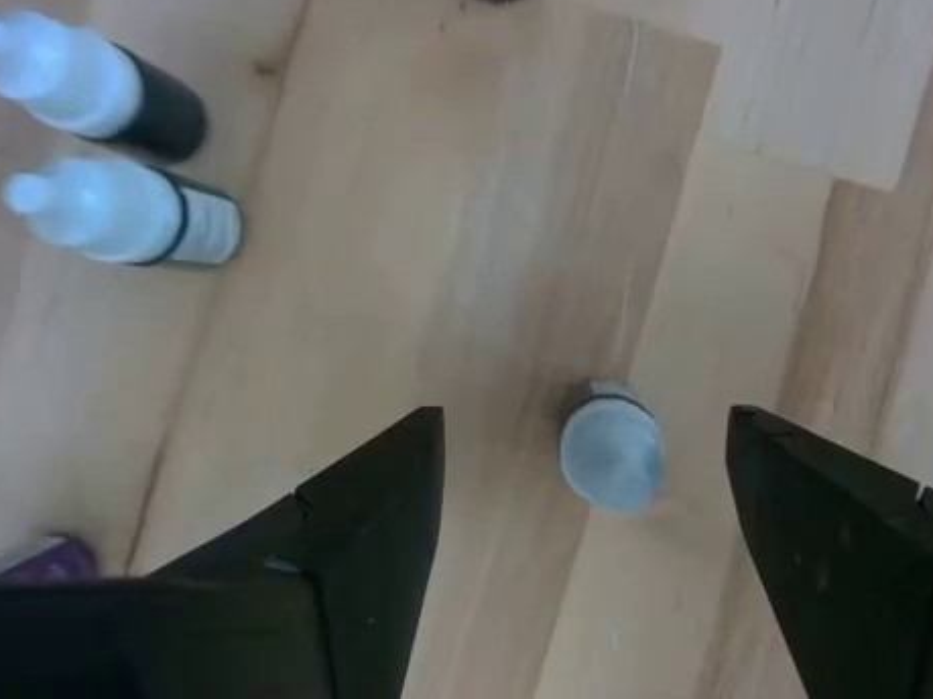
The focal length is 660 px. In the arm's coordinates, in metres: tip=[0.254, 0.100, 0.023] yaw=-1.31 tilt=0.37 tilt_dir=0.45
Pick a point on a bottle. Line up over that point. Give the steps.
Bottle: pixel (90, 90)
Where the gripper would land: (599, 443)
Error right in the image ≈ -0.084 m
Error up in the image ≈ 0.059 m
Image right, in the arm's axes = (cos(yaw), sin(yaw)) = (cos(-1.31), sin(-1.31)) = (0.258, -0.966)
Image up, in the arm's axes = (-sin(yaw), cos(yaw)) = (0.966, 0.258)
Move = error right × image right + error up × image up = -0.084 × (0.258, -0.966) + 0.059 × (0.966, 0.258) = (0.035, 0.096) m
New position = tip + move = (0.254, 0.100) + (0.035, 0.096) = (0.289, 0.196) m
Distance to move = √(0.035² + 0.096²) = 0.102 m
Lined up before moving (within 0.02 m)? 0.102 ≥ 0.02, so no
